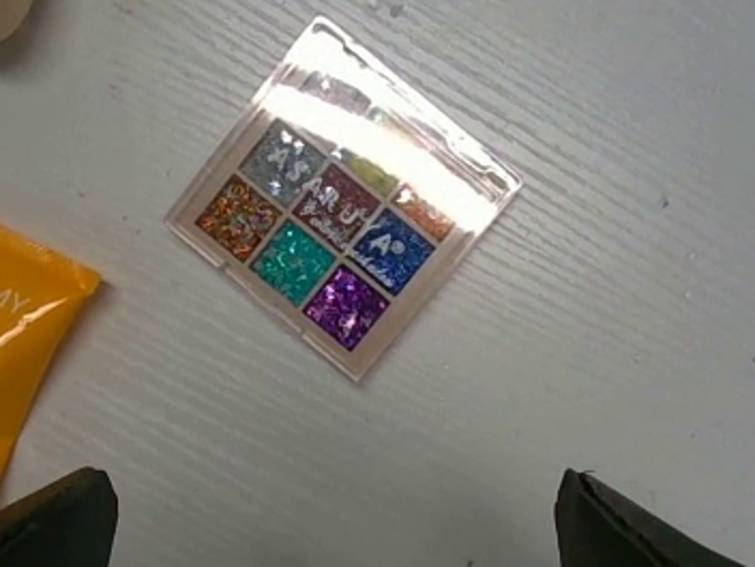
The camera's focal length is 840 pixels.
[INFO] the square glitter palette width (real): 7.2 centimetres.
